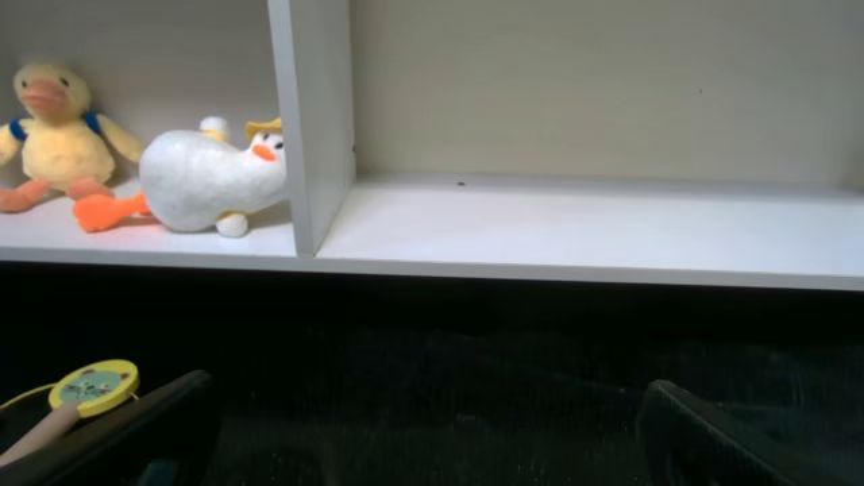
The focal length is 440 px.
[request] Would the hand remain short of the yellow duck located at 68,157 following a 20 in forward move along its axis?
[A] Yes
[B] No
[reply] [B] No
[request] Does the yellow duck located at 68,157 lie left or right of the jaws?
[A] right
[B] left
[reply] [B] left
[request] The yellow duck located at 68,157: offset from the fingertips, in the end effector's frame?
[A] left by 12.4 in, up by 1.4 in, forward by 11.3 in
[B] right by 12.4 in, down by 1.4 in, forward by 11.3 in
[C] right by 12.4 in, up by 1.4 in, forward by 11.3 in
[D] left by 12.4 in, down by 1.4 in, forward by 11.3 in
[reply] [D] left by 12.4 in, down by 1.4 in, forward by 11.3 in
